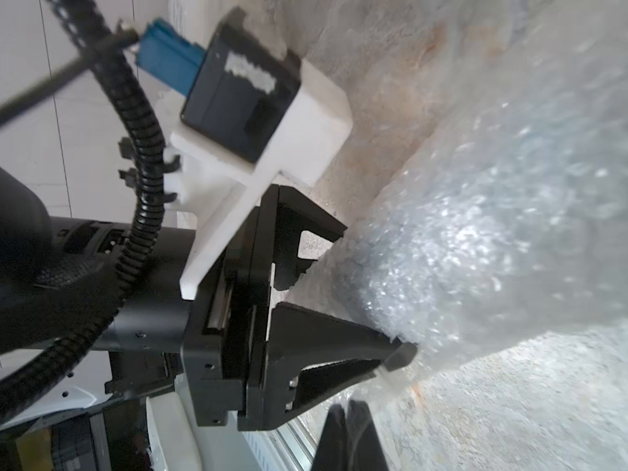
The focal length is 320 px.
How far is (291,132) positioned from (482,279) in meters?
0.075

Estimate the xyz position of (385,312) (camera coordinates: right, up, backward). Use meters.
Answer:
(0.031, -0.031, -0.134)

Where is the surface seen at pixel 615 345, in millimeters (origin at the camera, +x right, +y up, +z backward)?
(118, -40, -112)

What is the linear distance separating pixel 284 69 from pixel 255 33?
1.2cm

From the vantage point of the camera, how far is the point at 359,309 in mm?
145

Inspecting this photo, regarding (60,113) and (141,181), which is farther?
(60,113)

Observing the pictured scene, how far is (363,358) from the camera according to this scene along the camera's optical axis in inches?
5.33

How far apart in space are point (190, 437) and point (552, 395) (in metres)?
0.782

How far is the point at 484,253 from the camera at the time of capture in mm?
94

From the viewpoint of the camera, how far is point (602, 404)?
0.117 meters

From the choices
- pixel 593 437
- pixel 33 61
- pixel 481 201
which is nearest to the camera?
pixel 481 201

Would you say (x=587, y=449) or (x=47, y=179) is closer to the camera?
(x=587, y=449)

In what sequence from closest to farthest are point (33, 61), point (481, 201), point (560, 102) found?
1. point (560, 102)
2. point (481, 201)
3. point (33, 61)

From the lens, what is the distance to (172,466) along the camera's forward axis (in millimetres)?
698

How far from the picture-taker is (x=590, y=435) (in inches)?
4.80

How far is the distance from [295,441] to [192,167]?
0.316m

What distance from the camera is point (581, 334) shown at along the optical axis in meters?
0.121

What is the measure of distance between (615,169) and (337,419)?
87 millimetres

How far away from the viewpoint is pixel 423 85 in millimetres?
171

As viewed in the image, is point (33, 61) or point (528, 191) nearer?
point (528, 191)

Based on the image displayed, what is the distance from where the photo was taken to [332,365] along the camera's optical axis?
0.154m

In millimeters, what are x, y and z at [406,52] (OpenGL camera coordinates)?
(54, 99, -178)

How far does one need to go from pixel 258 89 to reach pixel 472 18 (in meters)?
0.120
